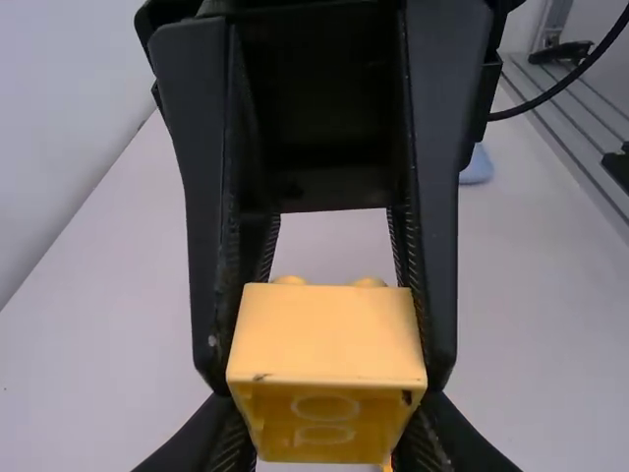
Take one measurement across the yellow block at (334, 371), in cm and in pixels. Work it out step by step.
Actual size ~ 3.2 cm
Opposite edges: (227, 368), (425, 374)
Apparent size = sqrt((425 - 227)**2 + (374 - 368)**2) = 198 px
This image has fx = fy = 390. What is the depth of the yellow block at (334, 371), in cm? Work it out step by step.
Distance from the camera = focal length * actual size / apparent size = 390 * 3.2 / 198 = 6.3 cm
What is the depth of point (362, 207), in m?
0.137
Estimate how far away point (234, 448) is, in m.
0.068
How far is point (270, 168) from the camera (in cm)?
12.5
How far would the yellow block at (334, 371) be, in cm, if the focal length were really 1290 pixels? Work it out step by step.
Distance from the camera = focal length * actual size / apparent size = 1290 * 3.2 / 198 = 20.8 cm
